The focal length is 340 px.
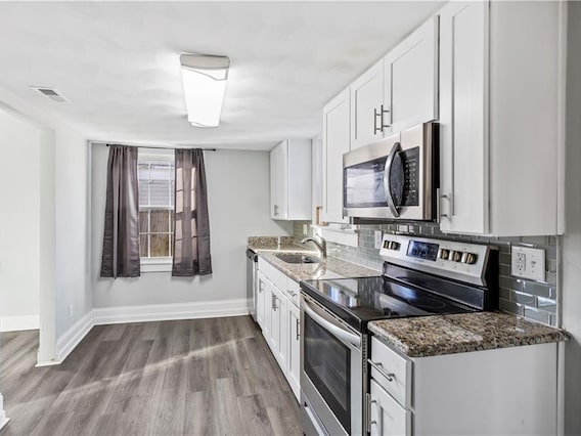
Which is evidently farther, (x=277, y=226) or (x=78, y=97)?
(x=277, y=226)

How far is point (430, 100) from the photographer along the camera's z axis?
4.59 feet

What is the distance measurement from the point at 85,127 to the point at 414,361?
3.51 m

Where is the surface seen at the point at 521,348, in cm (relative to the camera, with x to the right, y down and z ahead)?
(81, 46, 123)

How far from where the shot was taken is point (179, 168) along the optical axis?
4.29m

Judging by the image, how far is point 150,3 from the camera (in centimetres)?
132

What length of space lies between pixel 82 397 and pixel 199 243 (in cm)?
217

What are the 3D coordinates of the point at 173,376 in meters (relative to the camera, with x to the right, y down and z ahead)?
(-0.98, 1.31, 2.80)

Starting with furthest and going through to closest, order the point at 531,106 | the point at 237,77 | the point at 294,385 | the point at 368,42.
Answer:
1. the point at 294,385
2. the point at 237,77
3. the point at 368,42
4. the point at 531,106

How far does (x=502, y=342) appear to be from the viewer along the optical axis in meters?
1.20

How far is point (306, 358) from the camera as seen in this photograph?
6.76ft

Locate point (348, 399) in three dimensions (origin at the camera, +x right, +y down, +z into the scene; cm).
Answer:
(25, 79, 149)

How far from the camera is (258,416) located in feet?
7.49

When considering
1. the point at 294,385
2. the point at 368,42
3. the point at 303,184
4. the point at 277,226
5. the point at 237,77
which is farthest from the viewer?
the point at 277,226

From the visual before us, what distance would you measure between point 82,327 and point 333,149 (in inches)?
132

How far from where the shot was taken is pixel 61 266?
3.18 metres

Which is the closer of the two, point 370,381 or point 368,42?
point 370,381

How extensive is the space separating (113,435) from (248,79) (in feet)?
7.67

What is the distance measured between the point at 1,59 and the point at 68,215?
6.17 feet

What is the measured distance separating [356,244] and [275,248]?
191 cm

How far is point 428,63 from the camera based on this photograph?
1.41 m

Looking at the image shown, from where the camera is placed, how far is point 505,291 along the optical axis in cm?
149

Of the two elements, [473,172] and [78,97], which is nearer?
[473,172]
